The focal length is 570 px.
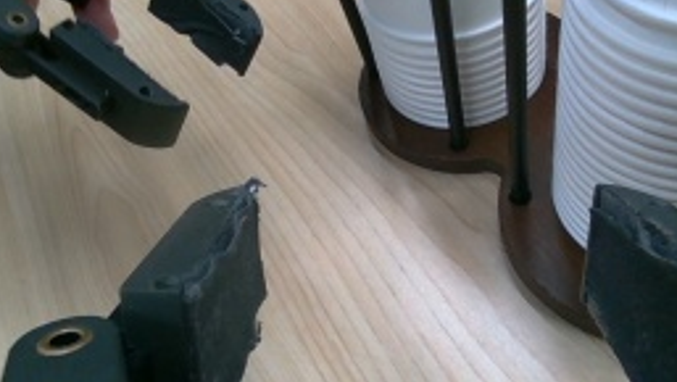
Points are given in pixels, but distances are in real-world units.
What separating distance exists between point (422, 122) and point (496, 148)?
0.115 ft

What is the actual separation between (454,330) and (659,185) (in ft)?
0.292

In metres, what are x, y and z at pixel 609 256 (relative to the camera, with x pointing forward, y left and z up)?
(0.088, -0.043, -0.011)

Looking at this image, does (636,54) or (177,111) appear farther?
(177,111)

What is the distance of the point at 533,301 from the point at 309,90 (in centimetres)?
16.3

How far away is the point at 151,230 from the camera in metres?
0.277

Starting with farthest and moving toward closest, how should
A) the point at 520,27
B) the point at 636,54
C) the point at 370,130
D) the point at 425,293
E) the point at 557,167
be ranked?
the point at 370,130 > the point at 425,293 > the point at 557,167 > the point at 520,27 > the point at 636,54

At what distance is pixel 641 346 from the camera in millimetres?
80

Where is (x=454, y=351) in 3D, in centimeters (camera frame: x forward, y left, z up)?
(20.2, -4.2, -5.7)

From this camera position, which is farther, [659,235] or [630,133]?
[630,133]

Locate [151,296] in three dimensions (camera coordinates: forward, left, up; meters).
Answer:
(0.067, 0.021, -0.012)

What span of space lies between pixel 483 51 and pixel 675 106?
9.3 centimetres

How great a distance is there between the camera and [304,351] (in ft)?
0.717

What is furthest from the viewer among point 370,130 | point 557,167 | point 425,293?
point 370,130

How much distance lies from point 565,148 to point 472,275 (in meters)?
0.062

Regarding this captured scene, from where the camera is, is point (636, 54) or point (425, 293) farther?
point (425, 293)

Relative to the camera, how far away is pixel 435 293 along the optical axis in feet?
0.713

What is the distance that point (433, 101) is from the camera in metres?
0.235

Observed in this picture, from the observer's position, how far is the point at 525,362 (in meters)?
0.193

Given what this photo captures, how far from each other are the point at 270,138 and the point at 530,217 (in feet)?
0.453

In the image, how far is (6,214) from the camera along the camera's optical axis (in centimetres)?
31.3

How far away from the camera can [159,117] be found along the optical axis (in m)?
0.167

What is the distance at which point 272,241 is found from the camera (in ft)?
0.832
